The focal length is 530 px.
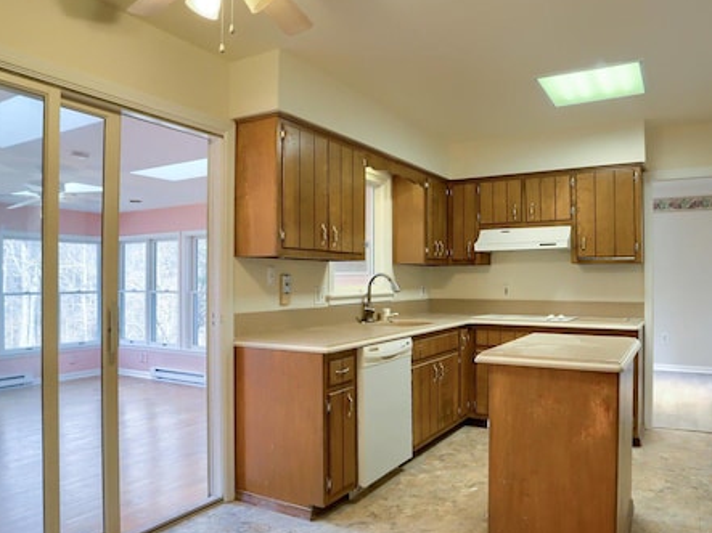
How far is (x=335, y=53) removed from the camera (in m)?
3.08

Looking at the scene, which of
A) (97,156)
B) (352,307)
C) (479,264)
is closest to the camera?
(97,156)

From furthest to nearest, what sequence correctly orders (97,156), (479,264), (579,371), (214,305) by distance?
1. (479,264)
2. (214,305)
3. (97,156)
4. (579,371)

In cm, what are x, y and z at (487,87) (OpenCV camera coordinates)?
(89, -119, 359)

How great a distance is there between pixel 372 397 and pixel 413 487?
64 centimetres

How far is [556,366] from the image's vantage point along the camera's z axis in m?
2.11

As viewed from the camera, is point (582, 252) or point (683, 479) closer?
point (683, 479)

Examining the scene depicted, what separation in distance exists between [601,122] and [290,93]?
8.86ft

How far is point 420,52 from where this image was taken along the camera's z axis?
119 inches

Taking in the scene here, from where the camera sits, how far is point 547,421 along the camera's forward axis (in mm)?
2136

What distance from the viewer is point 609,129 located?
14.4ft

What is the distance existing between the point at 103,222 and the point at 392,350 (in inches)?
68.4

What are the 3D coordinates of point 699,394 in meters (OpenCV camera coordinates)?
(3.76, 1.40, 5.59)

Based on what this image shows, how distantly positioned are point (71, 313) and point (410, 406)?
208cm

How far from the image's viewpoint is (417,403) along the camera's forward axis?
3.63 metres

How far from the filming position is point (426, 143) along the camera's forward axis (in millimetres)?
4694

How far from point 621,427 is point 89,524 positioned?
2.52 m

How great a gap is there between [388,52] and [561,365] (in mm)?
1967

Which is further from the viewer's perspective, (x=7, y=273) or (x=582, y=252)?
(x=582, y=252)

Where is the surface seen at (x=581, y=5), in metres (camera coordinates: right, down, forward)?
(1.05, -1.21, 2.51)

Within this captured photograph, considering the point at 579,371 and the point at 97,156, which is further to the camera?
the point at 97,156

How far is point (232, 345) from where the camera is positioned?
9.97 feet

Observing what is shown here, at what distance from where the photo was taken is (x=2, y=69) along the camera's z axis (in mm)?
2184
